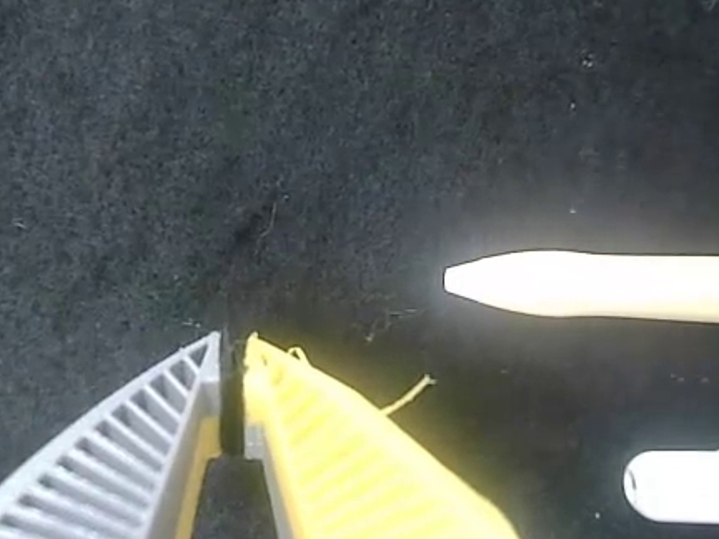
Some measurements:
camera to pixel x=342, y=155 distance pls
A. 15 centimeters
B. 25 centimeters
A
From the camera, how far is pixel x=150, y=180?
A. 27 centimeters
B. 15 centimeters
B
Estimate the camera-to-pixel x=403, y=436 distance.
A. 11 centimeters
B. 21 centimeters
A
